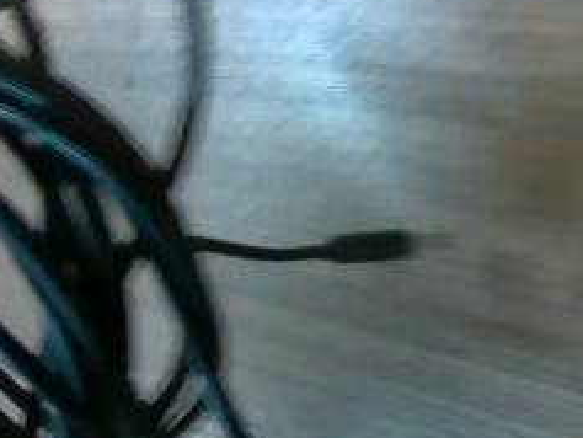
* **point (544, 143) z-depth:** 20.3 cm
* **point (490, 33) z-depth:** 21.2 cm
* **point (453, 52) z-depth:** 21.8 cm
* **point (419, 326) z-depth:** 22.7 cm
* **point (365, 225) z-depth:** 23.7 cm
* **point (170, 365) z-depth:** 28.9 cm
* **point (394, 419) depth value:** 23.3 cm
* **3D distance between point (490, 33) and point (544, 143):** 3.3 cm
